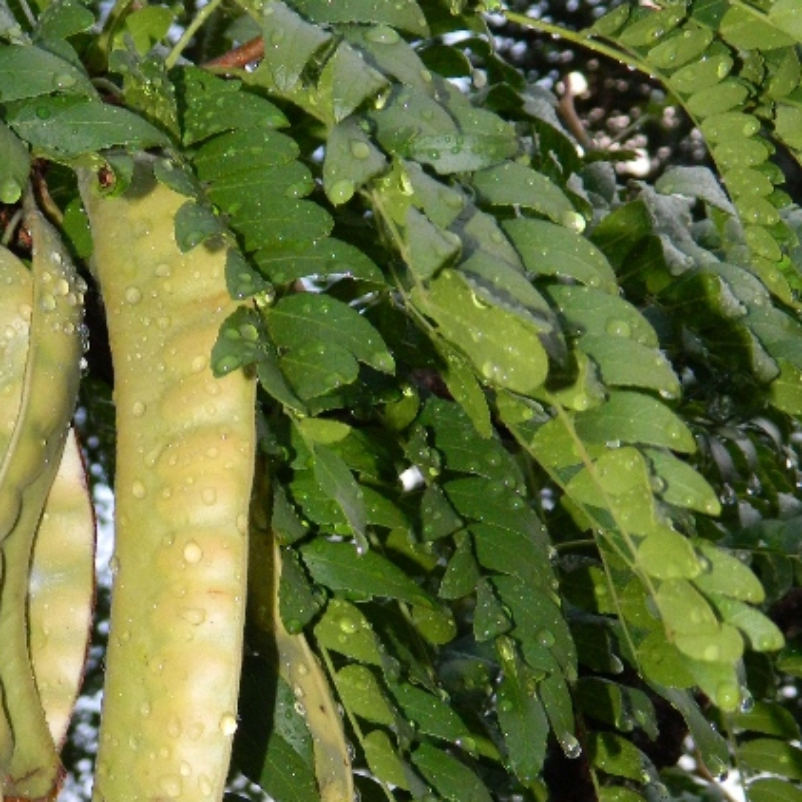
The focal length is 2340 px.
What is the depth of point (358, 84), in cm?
40.6
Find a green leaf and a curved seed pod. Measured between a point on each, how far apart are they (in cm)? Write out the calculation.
Green leaf: pixel (82, 128), depth ≈ 43.8 cm
Curved seed pod: pixel (135, 764), depth ≈ 42.7 cm
Gap in the image plane ≈ 11.9 cm
Depth gap = 43.8 - 42.7 = 1.1 cm
Straight-line distance = √(gap in the image plane² + depth gap²) = √(11.9² + 1.1²) = 12.0 cm
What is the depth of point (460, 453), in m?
0.510
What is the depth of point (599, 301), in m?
0.412
